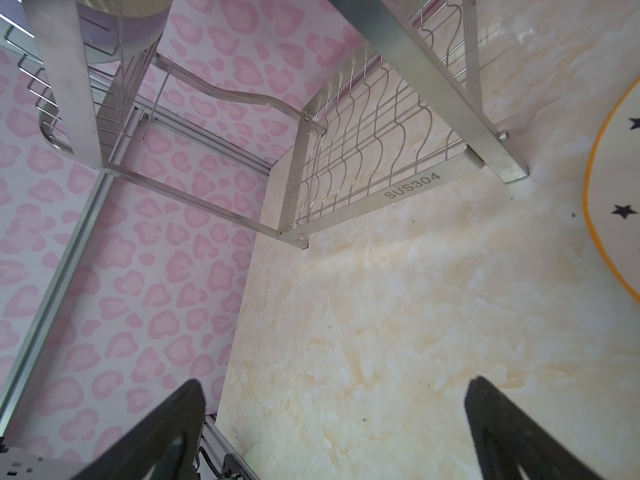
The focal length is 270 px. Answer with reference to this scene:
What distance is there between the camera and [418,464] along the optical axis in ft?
0.804

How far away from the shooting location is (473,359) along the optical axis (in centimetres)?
23.0

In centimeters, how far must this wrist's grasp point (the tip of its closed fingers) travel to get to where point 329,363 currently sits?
31.8

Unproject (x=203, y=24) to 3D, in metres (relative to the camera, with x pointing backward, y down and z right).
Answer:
(-0.562, -0.412, -0.236)

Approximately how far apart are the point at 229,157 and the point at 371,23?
2.750ft

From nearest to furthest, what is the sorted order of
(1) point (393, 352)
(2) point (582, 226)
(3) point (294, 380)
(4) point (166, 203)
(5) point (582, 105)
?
(2) point (582, 226) < (5) point (582, 105) < (1) point (393, 352) < (3) point (294, 380) < (4) point (166, 203)

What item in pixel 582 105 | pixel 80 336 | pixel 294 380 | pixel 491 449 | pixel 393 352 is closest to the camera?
pixel 491 449

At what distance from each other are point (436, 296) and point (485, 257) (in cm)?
6.1

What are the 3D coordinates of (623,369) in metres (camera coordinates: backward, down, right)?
(-0.156, 0.075, 0.187)

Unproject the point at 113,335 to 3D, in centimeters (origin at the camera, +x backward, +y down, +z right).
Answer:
(-67.4, 21.8, -49.8)

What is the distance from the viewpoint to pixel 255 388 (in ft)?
1.827

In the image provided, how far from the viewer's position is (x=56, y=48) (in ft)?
0.667

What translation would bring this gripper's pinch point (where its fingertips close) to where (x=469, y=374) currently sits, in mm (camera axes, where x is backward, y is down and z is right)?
(-136, 60, 129)

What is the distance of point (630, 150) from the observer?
171 millimetres

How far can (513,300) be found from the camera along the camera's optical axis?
0.217 metres

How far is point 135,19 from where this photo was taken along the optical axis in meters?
0.251

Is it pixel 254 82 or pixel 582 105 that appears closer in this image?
pixel 582 105

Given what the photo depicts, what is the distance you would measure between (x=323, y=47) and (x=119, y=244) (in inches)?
26.24

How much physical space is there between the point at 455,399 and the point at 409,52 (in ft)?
0.849

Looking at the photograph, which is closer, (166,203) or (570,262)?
(570,262)

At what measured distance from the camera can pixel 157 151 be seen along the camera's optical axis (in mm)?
805

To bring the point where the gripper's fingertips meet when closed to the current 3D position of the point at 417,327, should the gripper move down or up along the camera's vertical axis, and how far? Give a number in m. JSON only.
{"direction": "down", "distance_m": 0.038}

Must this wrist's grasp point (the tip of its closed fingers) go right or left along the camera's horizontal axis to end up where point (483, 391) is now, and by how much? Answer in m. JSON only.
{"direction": "right", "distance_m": 0.046}

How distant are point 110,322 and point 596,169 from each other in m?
0.890

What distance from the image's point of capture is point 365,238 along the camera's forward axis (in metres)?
0.401

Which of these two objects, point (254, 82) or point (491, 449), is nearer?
point (491, 449)

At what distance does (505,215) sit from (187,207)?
81.5 cm
